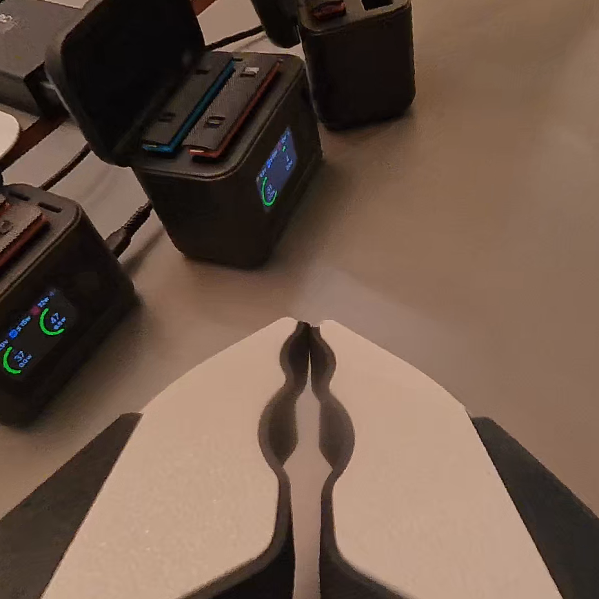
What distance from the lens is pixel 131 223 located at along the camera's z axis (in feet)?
0.819

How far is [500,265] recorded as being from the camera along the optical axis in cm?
21.2

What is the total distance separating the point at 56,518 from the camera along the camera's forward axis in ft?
0.237

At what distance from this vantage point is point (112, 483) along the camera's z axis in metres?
0.078

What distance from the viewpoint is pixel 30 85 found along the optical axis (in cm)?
33.2

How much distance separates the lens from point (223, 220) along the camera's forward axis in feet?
0.711

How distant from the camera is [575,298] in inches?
7.70

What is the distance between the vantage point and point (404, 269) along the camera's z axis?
0.722 feet

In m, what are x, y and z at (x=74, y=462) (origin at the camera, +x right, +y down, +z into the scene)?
(-0.034, 0.026, 0.082)

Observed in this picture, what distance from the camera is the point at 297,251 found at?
23.8 cm
